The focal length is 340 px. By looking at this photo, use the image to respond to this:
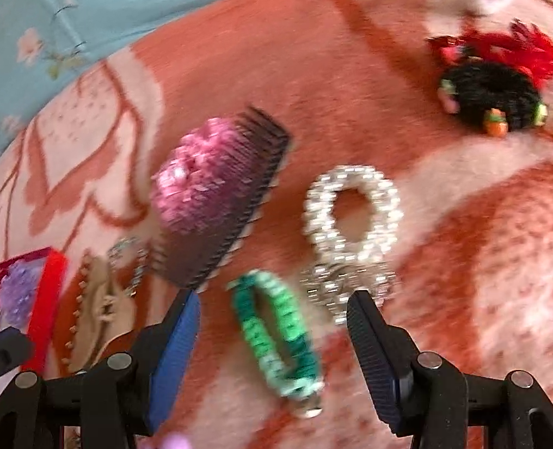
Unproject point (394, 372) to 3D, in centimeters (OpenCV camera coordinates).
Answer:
(2.9, 3.7, 7.4)

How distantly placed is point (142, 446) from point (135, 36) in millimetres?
495

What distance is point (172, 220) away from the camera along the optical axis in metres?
0.23

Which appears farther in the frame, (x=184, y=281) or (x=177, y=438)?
(x=184, y=281)

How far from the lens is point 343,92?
0.788 feet

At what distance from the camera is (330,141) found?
0.23m

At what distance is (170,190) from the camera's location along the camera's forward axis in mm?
250

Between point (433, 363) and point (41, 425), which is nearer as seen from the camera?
point (41, 425)

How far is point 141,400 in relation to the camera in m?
0.07

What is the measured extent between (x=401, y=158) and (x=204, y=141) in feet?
0.47

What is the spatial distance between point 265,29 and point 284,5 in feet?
0.14

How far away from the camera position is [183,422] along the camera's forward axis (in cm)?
17.3

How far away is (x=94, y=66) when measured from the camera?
400 mm

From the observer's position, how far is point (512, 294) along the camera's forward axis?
0.13 metres

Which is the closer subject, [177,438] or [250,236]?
[177,438]

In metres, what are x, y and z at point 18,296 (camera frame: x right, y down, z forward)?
(-0.290, 0.086, 0.290)

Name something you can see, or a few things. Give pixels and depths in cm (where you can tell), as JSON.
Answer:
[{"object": "pearl scrunchie", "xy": [350, 228], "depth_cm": 18.7}, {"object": "green bracelet", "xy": [276, 334]}]

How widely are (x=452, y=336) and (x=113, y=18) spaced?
52.6 cm
